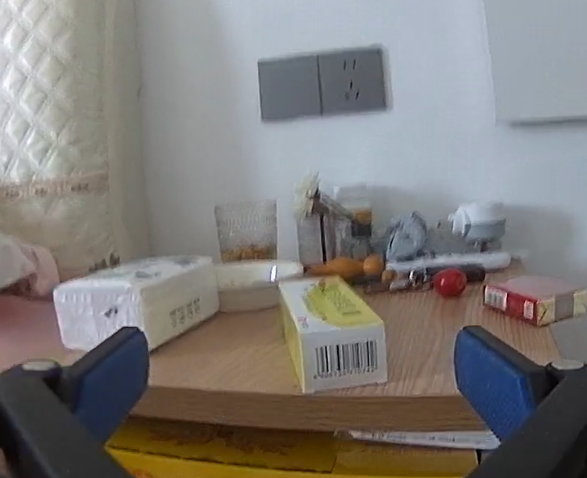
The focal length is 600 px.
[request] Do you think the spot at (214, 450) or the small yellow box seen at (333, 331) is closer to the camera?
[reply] small yellow box seen at (333, 331)
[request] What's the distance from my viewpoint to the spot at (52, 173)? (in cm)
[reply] 77.4
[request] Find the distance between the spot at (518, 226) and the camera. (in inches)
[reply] 29.7
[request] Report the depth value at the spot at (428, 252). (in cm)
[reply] 71.1
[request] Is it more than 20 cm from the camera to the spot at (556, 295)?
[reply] yes
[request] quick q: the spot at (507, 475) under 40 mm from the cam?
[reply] no
